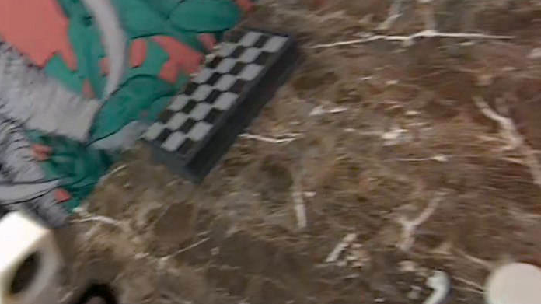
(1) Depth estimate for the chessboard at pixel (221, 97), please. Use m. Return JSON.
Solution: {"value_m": 0.730}
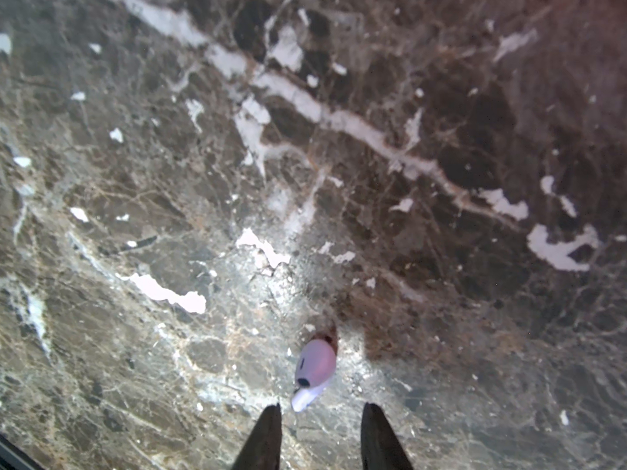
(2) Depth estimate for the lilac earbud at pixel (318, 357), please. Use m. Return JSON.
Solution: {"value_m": 0.103}
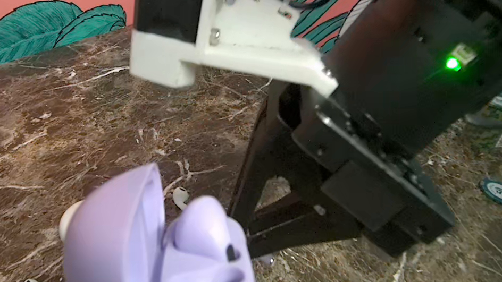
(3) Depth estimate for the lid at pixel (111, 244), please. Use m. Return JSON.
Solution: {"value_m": 0.065}
